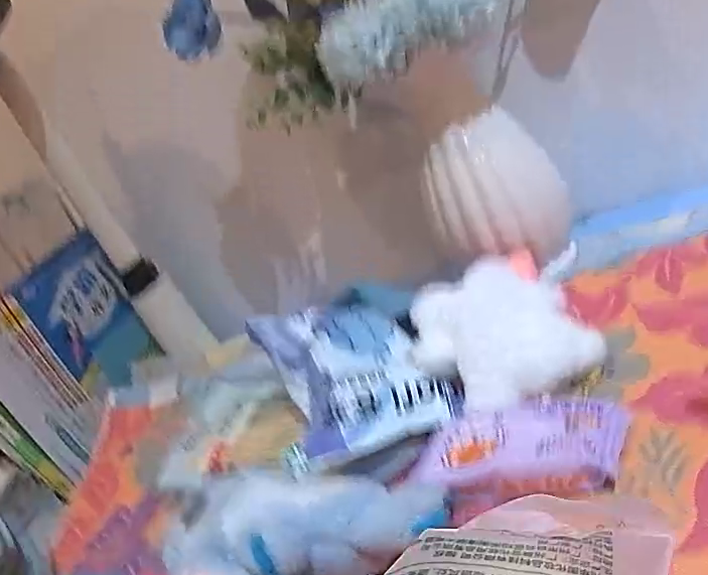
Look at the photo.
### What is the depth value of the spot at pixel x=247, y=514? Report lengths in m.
The spot at pixel x=247, y=514 sits about 0.224 metres away.

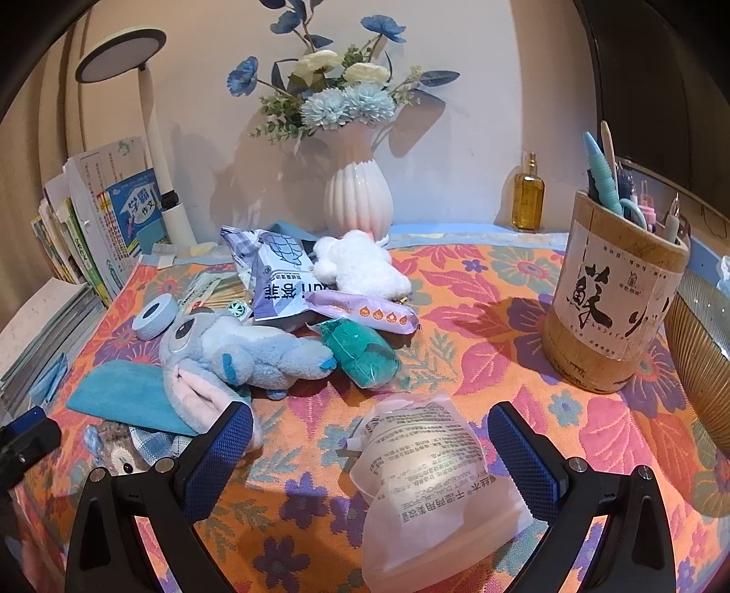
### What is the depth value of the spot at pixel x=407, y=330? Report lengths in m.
The spot at pixel x=407, y=330 sits about 0.198 metres away.

